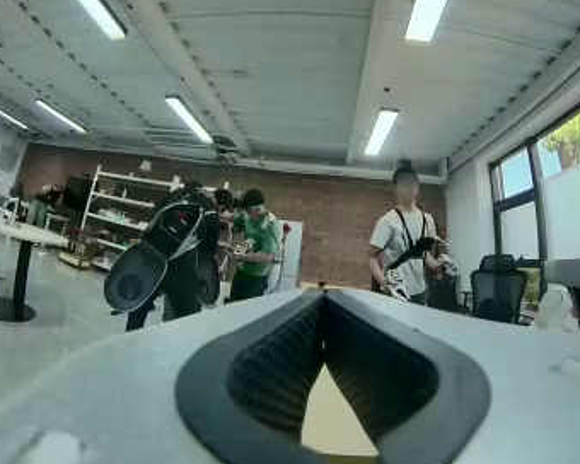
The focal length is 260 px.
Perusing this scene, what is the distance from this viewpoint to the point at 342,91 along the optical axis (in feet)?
8.372

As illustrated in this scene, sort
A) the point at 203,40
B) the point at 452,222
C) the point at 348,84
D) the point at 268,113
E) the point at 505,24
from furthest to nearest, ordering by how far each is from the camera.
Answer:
the point at 452,222 > the point at 268,113 > the point at 348,84 > the point at 203,40 > the point at 505,24

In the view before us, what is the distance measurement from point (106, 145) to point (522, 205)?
283.06 inches

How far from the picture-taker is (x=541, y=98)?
1623 mm

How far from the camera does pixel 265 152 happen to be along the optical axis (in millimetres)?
4586

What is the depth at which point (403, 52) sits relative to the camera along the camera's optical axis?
1782 millimetres

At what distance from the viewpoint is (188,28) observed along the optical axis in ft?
6.105

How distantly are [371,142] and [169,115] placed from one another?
10.190 feet

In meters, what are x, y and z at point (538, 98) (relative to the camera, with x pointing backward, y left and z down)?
(-1.648, -2.488, -1.183)

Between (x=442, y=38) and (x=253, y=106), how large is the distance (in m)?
2.451

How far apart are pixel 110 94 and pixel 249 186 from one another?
9.106 ft

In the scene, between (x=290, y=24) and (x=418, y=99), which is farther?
(x=418, y=99)

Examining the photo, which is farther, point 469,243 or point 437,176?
point 437,176

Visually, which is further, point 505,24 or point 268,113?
point 268,113

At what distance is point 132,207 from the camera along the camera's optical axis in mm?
4442

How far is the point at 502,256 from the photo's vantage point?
6.357ft

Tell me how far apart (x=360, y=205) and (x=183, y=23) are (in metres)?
3.687

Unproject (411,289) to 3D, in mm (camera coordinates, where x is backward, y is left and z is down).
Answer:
(-1671, -807, 416)

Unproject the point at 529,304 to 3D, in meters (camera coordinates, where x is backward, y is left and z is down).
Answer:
(-2.446, -2.812, 1.072)

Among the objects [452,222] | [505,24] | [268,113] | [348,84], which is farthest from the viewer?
[452,222]

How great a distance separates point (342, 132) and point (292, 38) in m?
1.834

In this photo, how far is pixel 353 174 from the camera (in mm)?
4284

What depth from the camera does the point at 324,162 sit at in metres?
4.366
